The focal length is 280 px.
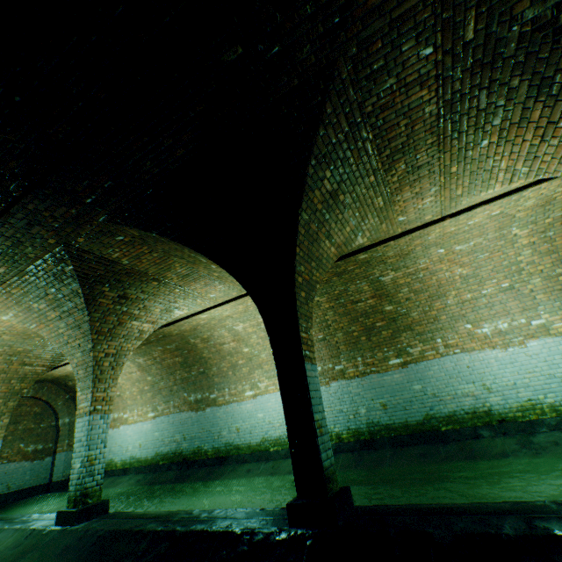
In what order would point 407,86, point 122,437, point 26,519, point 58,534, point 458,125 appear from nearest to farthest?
point 407,86 → point 458,125 → point 58,534 → point 26,519 → point 122,437

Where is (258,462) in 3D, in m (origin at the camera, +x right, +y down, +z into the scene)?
(-0.69, 5.62, 8.71)

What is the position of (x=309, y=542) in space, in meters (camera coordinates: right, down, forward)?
(0.30, 2.79, 3.00)

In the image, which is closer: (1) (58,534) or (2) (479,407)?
(1) (58,534)

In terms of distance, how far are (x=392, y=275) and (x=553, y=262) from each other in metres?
3.52

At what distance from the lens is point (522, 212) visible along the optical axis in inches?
241

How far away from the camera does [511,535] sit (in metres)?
2.38

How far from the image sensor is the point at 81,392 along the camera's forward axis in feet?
20.2

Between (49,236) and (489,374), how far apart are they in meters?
9.50

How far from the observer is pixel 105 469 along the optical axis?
12109 mm

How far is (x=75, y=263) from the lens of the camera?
516 cm

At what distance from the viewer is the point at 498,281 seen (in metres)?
7.02

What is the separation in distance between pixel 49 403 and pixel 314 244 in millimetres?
15935

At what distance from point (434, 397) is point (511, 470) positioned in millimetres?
2168

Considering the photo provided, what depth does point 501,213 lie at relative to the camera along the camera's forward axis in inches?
234

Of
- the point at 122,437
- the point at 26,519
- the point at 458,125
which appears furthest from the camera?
the point at 122,437

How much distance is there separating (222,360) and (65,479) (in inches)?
393

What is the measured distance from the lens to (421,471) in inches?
235

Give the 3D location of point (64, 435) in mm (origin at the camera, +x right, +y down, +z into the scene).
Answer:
(-10291, 7327, 13359)

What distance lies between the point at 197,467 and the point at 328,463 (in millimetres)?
8223

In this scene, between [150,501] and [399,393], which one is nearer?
[399,393]

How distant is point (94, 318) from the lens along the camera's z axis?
6.01 metres
